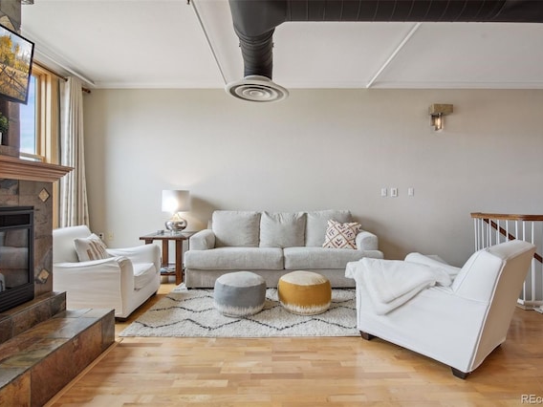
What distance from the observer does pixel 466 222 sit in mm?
3932

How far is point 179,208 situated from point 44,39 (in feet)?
7.43

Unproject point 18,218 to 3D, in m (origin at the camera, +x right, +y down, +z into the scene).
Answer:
(-1.71, 0.10, 1.91)

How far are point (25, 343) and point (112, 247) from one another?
104 inches

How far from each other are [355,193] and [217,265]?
86.4 inches

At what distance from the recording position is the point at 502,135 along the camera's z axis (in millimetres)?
3913

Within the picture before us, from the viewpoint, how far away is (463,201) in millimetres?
3939

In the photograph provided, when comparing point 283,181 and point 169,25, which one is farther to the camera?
point 283,181

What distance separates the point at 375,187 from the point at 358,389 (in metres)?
2.92

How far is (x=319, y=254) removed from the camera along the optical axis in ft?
10.5

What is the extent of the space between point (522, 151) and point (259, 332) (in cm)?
447

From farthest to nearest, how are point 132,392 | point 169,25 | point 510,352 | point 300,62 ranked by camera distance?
point 300,62 > point 169,25 > point 510,352 > point 132,392

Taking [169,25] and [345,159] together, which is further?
[345,159]

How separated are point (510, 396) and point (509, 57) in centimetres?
352

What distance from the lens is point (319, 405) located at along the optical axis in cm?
146

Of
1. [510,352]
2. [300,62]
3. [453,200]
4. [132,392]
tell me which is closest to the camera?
[132,392]

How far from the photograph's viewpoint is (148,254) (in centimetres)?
308

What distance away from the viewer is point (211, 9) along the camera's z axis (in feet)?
7.82

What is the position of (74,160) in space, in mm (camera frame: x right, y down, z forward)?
(-2621, -579, 3720)

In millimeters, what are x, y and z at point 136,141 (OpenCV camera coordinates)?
(-1964, -898, 4051)

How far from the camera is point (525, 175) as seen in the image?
12.8 feet

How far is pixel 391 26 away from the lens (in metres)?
2.58

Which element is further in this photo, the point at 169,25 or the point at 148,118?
the point at 148,118
